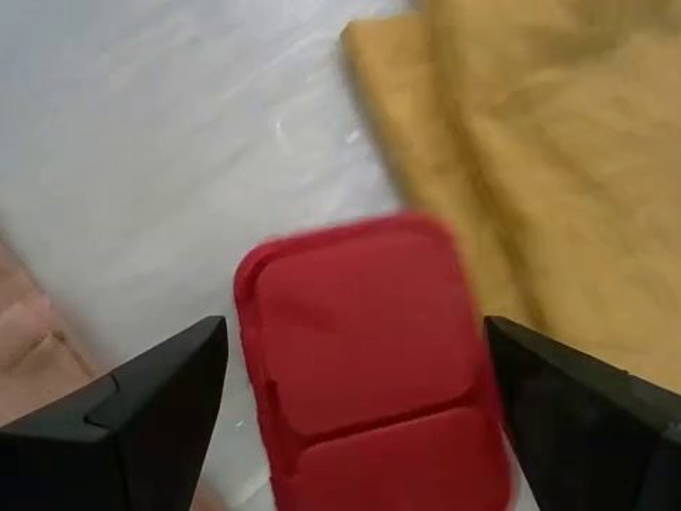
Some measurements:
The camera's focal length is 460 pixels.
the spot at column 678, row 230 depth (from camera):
0.18 m
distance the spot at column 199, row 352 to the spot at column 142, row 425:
0.02 m
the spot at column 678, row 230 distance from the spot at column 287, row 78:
0.16 m
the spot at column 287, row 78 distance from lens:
0.18 m
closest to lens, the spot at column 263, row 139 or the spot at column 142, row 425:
the spot at column 142, row 425
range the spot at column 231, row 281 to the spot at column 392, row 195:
0.07 m
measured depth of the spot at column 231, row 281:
0.16 m
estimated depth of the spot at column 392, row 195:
0.18 m
